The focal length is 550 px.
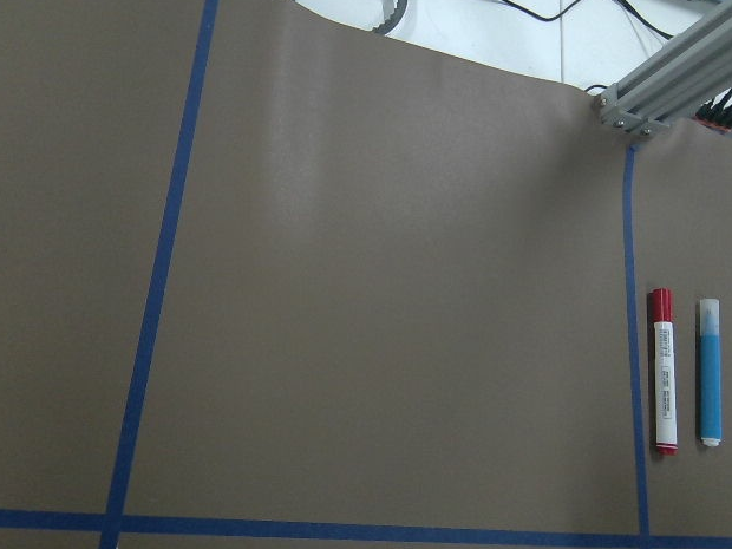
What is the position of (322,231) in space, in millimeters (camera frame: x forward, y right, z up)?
(420, -33, 33)

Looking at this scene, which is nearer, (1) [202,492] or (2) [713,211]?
(1) [202,492]

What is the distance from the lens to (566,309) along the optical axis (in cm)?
47.0

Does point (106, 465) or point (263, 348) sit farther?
point (263, 348)

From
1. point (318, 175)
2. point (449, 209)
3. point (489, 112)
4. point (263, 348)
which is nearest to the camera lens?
point (263, 348)

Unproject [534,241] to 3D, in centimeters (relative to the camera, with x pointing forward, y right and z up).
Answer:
(47.7, 14.6, 2.9)

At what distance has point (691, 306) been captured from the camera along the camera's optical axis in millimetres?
514

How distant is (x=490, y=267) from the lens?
458 millimetres

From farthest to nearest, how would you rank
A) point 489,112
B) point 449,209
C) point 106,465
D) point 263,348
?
point 489,112
point 449,209
point 263,348
point 106,465

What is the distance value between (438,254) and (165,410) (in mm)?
234

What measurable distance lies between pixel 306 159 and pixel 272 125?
3.7 cm

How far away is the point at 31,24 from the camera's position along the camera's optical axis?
1.279 feet

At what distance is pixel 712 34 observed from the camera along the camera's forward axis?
0.415m

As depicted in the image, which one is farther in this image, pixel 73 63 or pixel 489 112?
pixel 489 112

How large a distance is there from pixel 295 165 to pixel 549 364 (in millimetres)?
261

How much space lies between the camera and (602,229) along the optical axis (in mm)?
503

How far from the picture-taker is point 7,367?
1.102ft

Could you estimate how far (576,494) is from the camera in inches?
17.02

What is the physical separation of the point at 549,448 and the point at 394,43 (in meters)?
0.364

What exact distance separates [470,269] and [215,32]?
0.910ft

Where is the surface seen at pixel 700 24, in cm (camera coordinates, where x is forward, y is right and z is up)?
(43.2, 26.5, 19.8)

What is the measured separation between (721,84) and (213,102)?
420 millimetres

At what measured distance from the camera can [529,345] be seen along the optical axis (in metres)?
0.451
